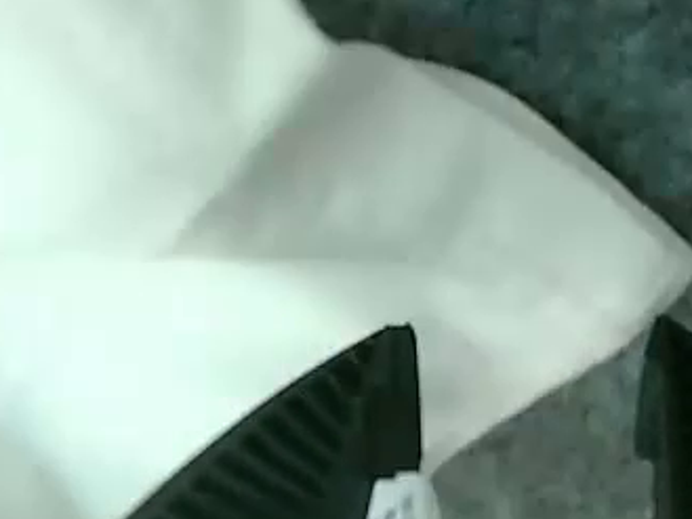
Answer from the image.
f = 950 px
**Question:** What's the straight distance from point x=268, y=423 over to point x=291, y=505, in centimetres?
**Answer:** about 1.4cm

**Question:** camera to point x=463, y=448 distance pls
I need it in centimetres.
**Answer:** about 16.1cm

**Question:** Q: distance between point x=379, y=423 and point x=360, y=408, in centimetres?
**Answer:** about 0.6cm

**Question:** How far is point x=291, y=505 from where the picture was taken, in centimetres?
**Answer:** about 10.1cm

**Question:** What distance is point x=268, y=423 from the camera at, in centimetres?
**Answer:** about 11.3cm

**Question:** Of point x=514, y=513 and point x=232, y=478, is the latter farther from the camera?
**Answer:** no

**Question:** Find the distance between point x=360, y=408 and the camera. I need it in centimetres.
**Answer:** about 11.5cm

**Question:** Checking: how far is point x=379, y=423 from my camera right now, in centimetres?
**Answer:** about 12.0cm

